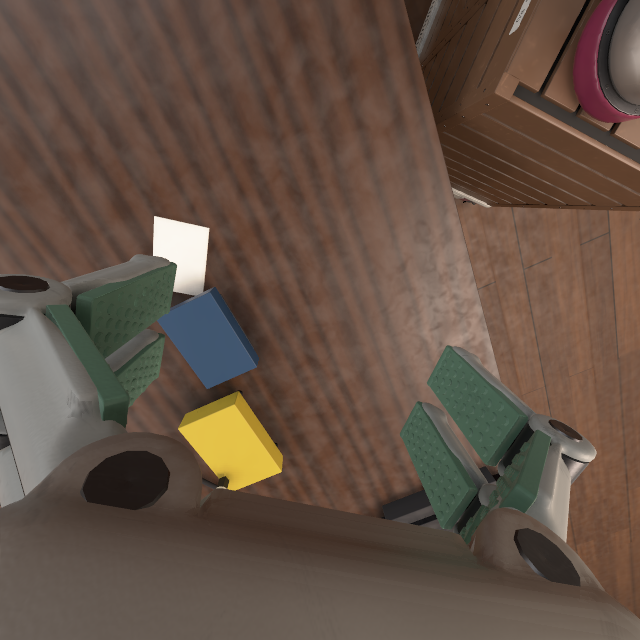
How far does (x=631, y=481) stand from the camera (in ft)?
6.89

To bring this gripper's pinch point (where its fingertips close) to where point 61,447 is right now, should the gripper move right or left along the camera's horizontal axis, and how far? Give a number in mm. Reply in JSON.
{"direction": "left", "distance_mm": 27}

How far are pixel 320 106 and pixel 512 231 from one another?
1260 millimetres

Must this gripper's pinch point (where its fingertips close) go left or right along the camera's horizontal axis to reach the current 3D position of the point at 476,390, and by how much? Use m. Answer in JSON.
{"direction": "right", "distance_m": 0.062}

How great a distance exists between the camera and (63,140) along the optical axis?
506 millimetres

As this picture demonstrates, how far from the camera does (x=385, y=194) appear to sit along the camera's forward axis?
1.872 feet

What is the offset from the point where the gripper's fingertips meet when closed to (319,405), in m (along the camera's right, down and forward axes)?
(0.006, 0.194, 0.613)

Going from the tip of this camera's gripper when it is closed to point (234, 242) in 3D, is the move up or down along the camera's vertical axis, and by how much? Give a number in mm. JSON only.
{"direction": "up", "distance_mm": 168}

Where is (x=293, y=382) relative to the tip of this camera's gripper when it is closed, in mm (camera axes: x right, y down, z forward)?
(-56, 131, 583)

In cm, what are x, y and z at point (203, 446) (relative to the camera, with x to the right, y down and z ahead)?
(-26.0, 28.2, 67.0)

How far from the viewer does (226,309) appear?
1.957 ft

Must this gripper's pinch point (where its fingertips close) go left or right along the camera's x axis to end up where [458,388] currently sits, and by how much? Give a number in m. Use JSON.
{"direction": "right", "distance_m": 0.060}

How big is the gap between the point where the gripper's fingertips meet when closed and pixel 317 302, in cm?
51.6

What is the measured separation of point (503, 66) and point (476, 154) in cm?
29.2

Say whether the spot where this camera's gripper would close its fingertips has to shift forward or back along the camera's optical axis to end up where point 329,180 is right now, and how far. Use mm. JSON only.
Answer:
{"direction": "forward", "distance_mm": 427}

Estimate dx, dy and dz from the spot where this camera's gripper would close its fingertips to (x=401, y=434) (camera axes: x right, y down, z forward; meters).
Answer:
(0.046, 0.037, 0.014)

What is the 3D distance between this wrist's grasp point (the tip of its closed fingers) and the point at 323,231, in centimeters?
49.8

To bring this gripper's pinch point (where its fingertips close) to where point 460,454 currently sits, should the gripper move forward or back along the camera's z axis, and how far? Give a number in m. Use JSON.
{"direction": "back", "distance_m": 0.018}

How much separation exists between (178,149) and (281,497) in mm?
873

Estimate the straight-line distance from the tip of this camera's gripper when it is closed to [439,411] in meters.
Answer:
0.07
